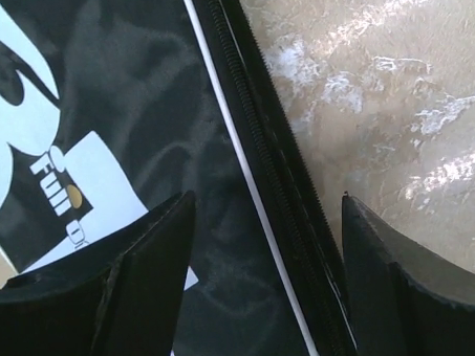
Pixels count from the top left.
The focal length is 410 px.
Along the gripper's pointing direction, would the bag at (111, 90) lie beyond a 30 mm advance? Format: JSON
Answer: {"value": true}
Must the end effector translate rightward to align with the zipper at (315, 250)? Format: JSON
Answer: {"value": true}
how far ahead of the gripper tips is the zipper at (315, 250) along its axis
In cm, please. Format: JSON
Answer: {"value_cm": 0.5}
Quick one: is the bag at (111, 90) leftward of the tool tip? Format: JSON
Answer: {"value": true}
